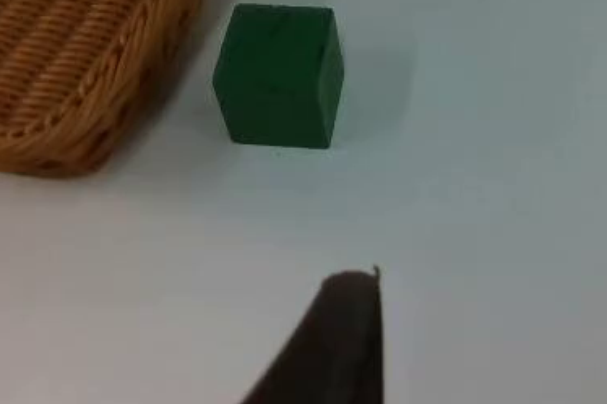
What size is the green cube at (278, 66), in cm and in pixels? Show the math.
Physical size ~ 6.6 cm
Edges: (274, 145), (282, 7)
Apparent size = sqrt((282 - 274)**2 + (145 - 7)**2) = 138 px
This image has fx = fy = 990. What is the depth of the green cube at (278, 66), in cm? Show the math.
Depth = focal length * physical size / apparent size = 990 * 6.6 / 138 = 47.3 cm
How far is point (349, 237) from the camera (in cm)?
44.4
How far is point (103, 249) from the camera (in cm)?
44.8
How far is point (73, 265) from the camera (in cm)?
44.4
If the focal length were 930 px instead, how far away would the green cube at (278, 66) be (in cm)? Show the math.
Depth = focal length * physical size / apparent size = 930 * 6.6 / 138 = 44.5 cm
